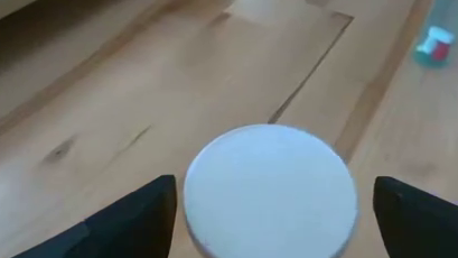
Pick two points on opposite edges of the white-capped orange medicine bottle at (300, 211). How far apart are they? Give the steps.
True span ≈ 4.1 cm
Edges: (200, 254), (355, 188)
Span in the image = sqrt((355 - 200)^2 + (254 - 188)^2) = 168 px
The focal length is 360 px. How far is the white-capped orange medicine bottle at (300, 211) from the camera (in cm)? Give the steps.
Distance from the camera = focal length * true span / span in the image = 360 * 4.1 / 168 = 8.8 cm
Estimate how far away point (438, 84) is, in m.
0.22
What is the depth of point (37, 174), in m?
0.18
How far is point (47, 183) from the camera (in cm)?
17.5
